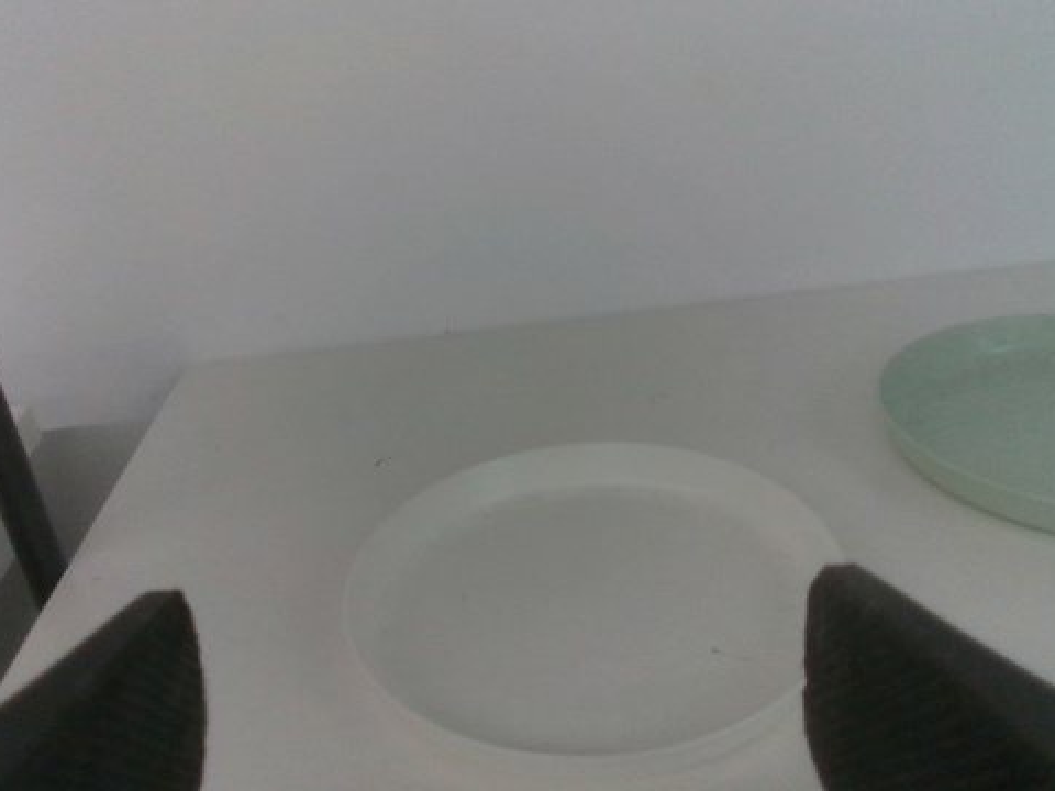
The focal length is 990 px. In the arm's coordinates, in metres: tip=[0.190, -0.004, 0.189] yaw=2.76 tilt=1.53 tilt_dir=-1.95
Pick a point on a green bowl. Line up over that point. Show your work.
Green bowl: at (1051, 420)
Going straight down, the gripper lands: below the image
Offset right in the image: about 0.245 m
Offset up in the image: about 0.313 m
Image right, in the arm's axes = (cos(yaw), sin(yaw)) = (cos(2.76), sin(2.76)) = (-0.928, 0.372)
Image up, in the arm's axes = (-sin(yaw), cos(yaw)) = (-0.372, -0.928)
Move = offset right * image right + offset up * image up = 0.245 * (-0.928, 0.372) + 0.313 * (-0.372, -0.928) = (-0.344, -0.199) m
Goal = tip + move = (0.190, -0.004) + (-0.344, -0.199) = (-0.154, -0.203) m
Length of the move = sqrt((-0.344)^2 + (-0.199)^2) = 0.397 m
Lined up before moving (within 0.02 m)? 0.397 >= 0.02, so no
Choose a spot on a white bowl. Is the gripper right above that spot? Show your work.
White bowl: at (590, 594)
Going straight down, the gripper lands: below the image
Offset right in the image: about 0.022 m
Offset up in the image: about 0.218 m
Image right, in the arm's axes = (cos(yaw), sin(yaw)) = (cos(2.76), sin(2.76)) = (-0.928, 0.372)
Image up, in the arm's axes = (-sin(yaw), cos(yaw)) = (-0.372, -0.928)
Move = offset right * image right + offset up * image up = 0.022 * (-0.928, 0.372) + 0.218 * (-0.372, -0.928) = (-0.102, -0.194) m
Goal = tip + move = (0.190, -0.004) + (-0.102, -0.194) = (0.088, -0.198) m
Length of the move = sqrt((-0.102)^2 + (-0.194)^2) = 0.219 m
Lined up (within 0.02 m)? 0.219 >= 0.02, so no
